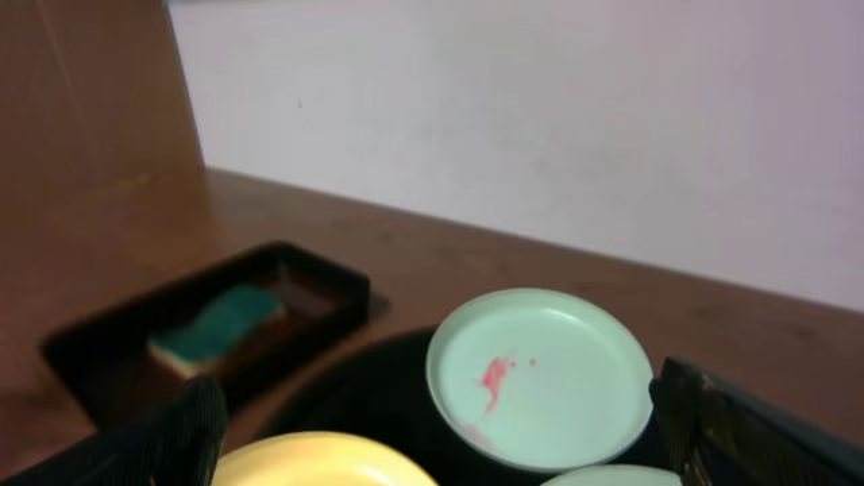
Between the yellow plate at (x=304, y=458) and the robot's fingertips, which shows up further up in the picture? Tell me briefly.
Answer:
The robot's fingertips are further up in the picture.
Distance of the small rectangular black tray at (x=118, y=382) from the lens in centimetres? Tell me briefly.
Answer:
39.2cm or so.
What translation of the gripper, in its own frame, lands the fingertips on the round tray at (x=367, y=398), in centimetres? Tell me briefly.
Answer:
Move 5.3cm left, 20.6cm down and 21.1cm forward.
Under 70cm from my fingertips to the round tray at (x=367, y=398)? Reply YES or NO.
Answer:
YES.
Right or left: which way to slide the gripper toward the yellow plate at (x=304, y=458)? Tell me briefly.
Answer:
left
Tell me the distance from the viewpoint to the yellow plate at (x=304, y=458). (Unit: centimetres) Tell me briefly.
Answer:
That's 30.2cm.
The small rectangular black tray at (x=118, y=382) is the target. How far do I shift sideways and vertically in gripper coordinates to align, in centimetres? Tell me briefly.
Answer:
Move the gripper 28.2cm left and 20.8cm down.
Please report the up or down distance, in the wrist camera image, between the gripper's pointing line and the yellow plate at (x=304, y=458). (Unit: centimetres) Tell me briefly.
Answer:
Nudge it 19.1cm down.
